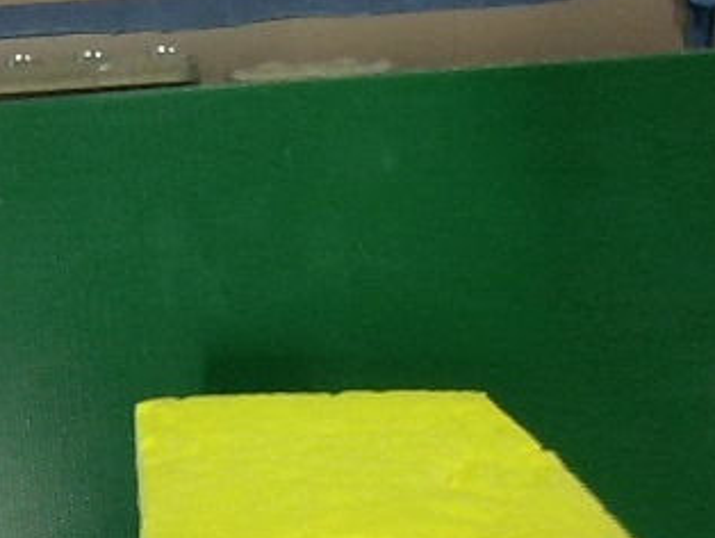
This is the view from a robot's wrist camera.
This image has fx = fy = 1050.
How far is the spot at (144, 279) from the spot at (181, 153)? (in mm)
26 mm

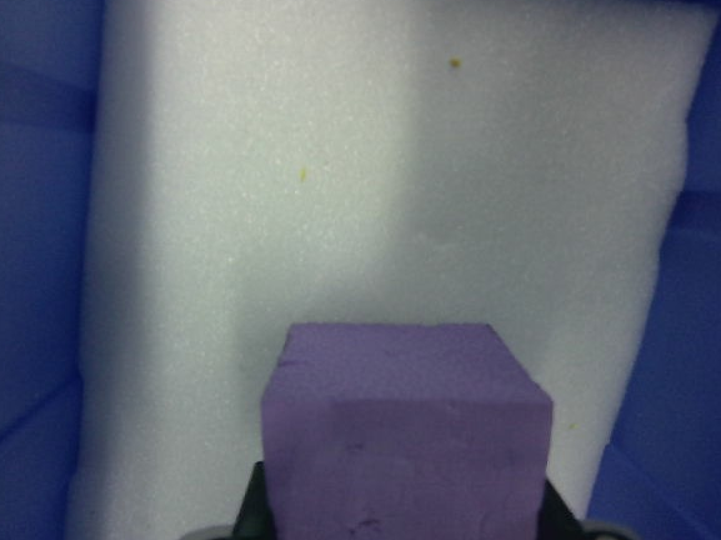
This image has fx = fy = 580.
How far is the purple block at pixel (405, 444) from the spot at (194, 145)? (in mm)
103 mm

